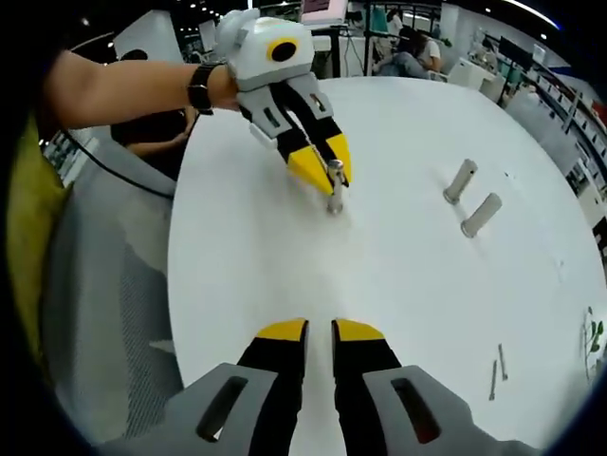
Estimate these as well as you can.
Prompt: At what distance from the camera does the spot at <384, 68> appear, in centimetres?
Response: 140.6 centimetres

Prompt: Are the camera and the spot at <414, 291> separated by more than 10 centimetres? True or false?
Response: true

Prompt: Estimate, in the real 3D scene, the distance from the spot at <384, 68> to the spot at <374, 342>. [centimetres]
Response: 222.8 centimetres

Prompt: Given the spot at <237, 161> and the spot at <176, 349>, return the one farther from the camera.
Response: the spot at <237, 161>

Prompt: Which is closer to the camera if you compare the spot at <328, 154> and the spot at <374, 342>?
Response: the spot at <374, 342>

Prompt: What depth does the camera see the spot at <341, 329> at, in centimetres?
Response: 9.5 centimetres

Prompt: Determine the distance from the spot at <414, 291> to the spot at <341, 329>. [centimetres]
Response: 11.3 centimetres

